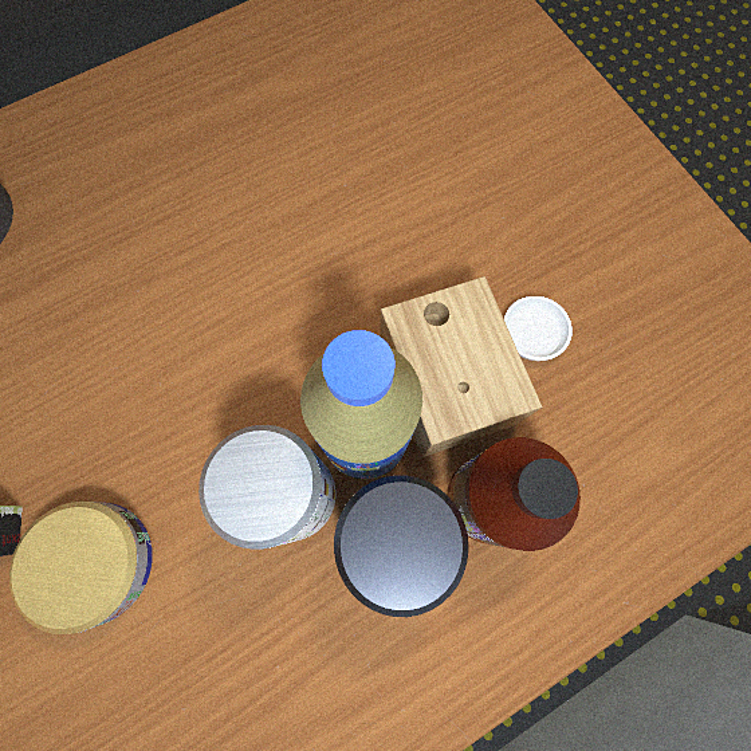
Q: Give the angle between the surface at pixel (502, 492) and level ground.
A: Roughly 54 deg
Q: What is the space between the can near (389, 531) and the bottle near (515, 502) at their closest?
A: Roughly 0.9 centimeters
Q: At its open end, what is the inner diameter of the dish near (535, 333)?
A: Roughly 5.0 centimeters
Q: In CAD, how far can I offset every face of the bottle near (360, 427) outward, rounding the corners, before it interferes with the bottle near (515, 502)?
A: Roughly 4.0 centimeters
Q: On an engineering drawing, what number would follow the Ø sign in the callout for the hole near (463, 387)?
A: Roughly 0.8 centimeters
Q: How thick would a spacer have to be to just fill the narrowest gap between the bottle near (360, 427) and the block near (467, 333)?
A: Roughly 0.5 centimeters
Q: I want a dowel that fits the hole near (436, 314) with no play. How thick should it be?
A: Roughly 1.8 centimeters
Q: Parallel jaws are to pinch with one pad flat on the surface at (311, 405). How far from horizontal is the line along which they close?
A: Roughly 26 deg
